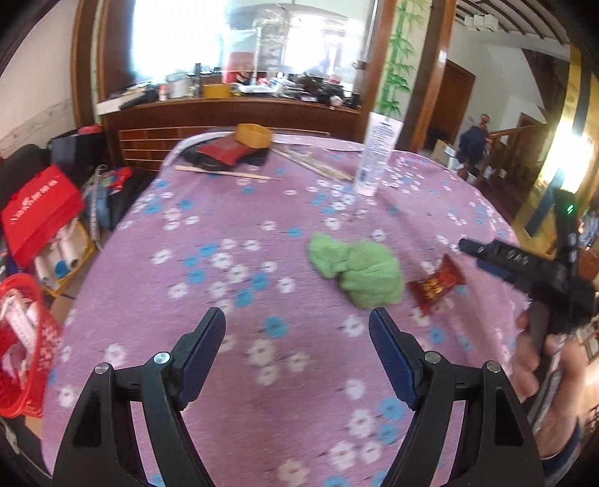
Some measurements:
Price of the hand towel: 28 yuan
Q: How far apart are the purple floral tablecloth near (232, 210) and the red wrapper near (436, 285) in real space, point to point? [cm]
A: 29.9 cm
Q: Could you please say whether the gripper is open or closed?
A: It is open.
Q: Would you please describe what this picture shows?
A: A black gripper is held over a table with a purple floral cloth, on which lie a crumpled green cloth, a small red packet and a white tube, while a hand holds a black device at the right.
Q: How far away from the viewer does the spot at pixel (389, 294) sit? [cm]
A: 21.8 cm
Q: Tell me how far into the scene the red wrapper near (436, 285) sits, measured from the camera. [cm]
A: 23.7 cm
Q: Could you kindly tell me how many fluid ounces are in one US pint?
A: There are 16 US fluid ounces in one US pint.
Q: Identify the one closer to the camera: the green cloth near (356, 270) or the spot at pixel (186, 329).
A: the spot at pixel (186, 329)
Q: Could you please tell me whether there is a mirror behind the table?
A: Yes, there is a mirror behind the table.
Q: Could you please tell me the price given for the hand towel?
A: The hand towel is priced at 28 yuan.
